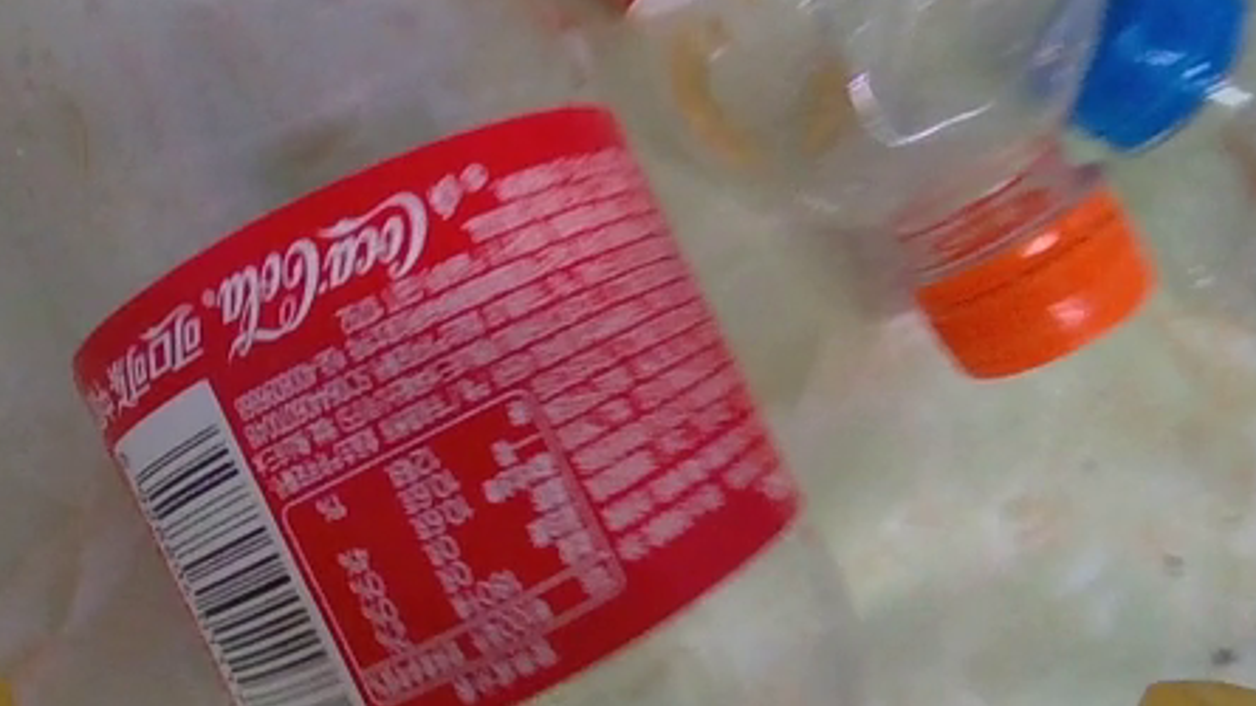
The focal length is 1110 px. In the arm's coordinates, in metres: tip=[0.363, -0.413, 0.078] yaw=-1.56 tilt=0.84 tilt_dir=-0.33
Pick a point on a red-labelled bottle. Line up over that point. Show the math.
Red-labelled bottle: pixel (444, 450)
Going straight down, the gripper lands at: (571, 667)
Offset right in the picture ≈ -0.014 m
Offset up in the picture ≈ 0.017 m
Picture right, in the arm's axes = (cos(yaw), sin(yaw)) = (cos(-1.56), sin(-1.56)) = (0.011, -1.000)
Picture up, in the arm's axes = (-sin(yaw), cos(yaw)) = (1.000, 0.011)
Move = offset right × picture right + offset up × picture up = -0.014 × (0.011, -1.000) + 0.017 × (1.000, 0.011) = (0.017, 0.014) m
New position = tip + move = (0.363, -0.413) + (0.017, 0.014) = (0.380, -0.399) m
Length of the move = √(0.017² + 0.014²) = 0.022 m
Lined up before moving (within 0.02 m)? 0.022 ≥ 0.02, so no
